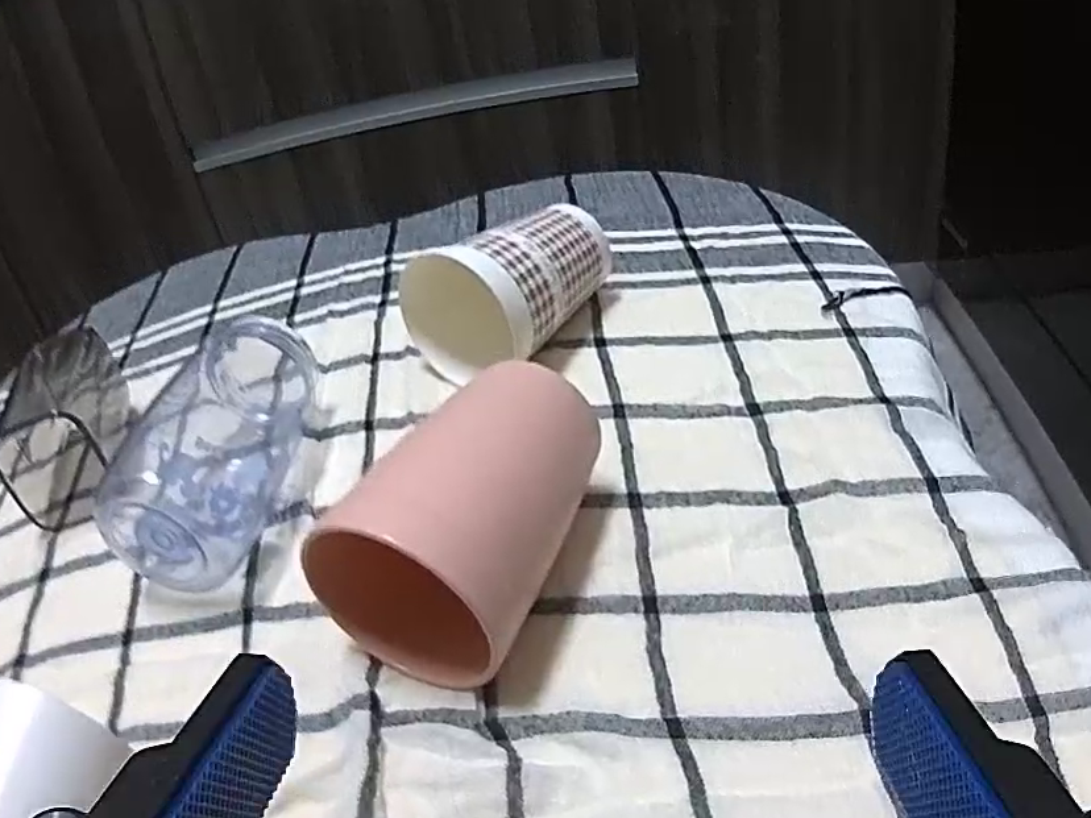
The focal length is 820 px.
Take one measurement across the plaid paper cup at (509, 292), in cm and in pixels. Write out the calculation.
Actual size ≈ 10.9 cm
Endpoints: (408, 329), (610, 256)
Size in pixels = √((610 - 408)² + (329 - 256)²) = 215 px
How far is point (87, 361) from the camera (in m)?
0.371
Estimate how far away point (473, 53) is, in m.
0.894
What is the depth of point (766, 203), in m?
0.489
